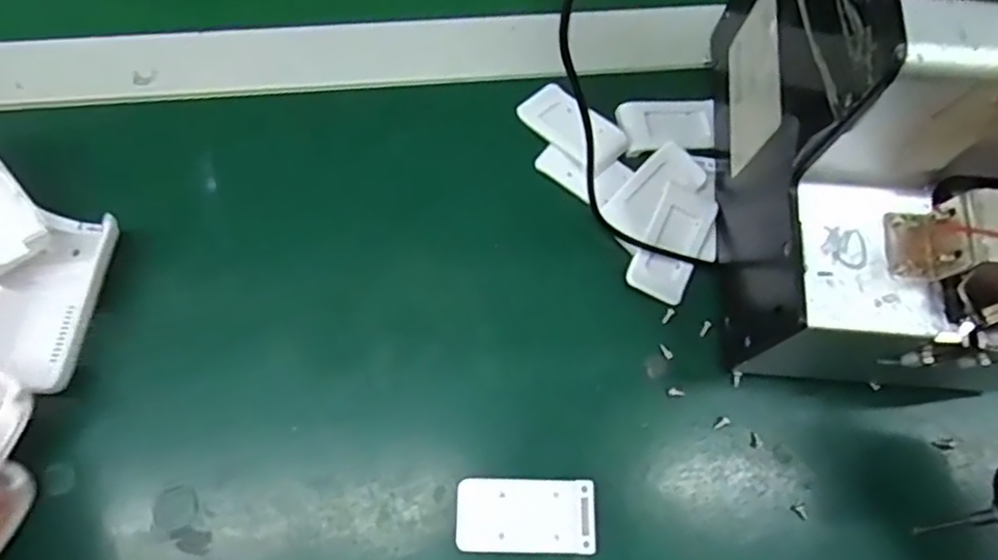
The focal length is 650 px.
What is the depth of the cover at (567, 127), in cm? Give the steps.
Endpoints: (530, 96), (617, 158)
True size ≈ 5.4 cm
Size in the image = √((617 - 530)² + (158 - 96)²) = 107 px
Depth = focal length × true size / size in the image = 650 × 5.4 / 107 = 32.8 cm
